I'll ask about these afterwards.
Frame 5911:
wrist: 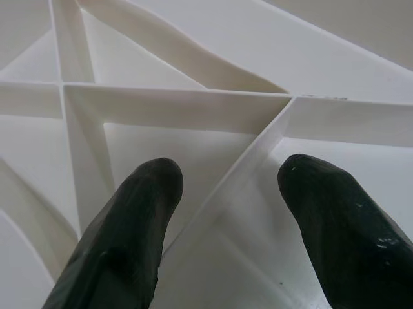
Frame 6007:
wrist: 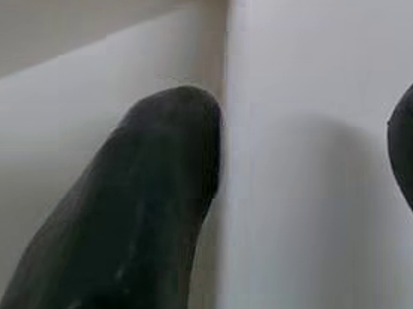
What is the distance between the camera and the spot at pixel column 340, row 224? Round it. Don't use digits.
Eleven centimetres
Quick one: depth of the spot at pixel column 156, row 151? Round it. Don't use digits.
Eight centimetres
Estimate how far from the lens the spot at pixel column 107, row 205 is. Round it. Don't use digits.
Seven centimetres
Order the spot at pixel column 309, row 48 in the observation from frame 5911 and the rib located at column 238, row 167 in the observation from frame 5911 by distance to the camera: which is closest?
The rib located at column 238, row 167 in the observation from frame 5911
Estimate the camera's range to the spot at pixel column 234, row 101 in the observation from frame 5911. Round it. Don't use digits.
Twelve centimetres
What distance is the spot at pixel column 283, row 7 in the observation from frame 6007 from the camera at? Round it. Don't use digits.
Thirteen centimetres
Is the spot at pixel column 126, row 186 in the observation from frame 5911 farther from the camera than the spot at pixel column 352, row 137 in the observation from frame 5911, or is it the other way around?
The spot at pixel column 352, row 137 in the observation from frame 5911
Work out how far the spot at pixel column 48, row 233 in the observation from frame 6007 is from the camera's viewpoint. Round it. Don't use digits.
Seven centimetres
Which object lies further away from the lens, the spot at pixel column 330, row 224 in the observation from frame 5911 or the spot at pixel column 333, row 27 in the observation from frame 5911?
The spot at pixel column 333, row 27 in the observation from frame 5911
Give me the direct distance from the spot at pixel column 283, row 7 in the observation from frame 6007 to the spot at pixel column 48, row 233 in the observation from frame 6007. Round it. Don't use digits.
Nine centimetres
